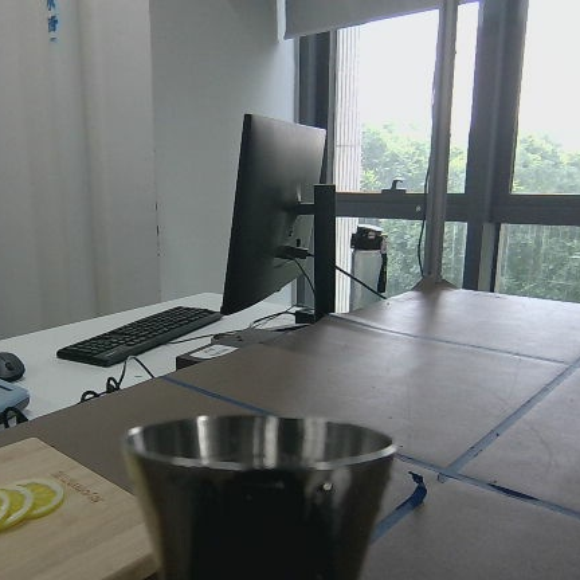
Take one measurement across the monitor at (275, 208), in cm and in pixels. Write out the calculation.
True size ≈ 31.4 cm
Edges: (265, 299), (285, 123)
Apparent size = √((285 - 265)² + (299 - 123)²) = 177 px
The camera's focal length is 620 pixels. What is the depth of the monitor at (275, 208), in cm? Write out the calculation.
Depth = focal length × true size / apparent size = 620 × 31.4 / 177 = 110.0 cm
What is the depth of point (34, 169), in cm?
280.4
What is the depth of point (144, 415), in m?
0.718
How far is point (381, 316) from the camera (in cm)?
114.3
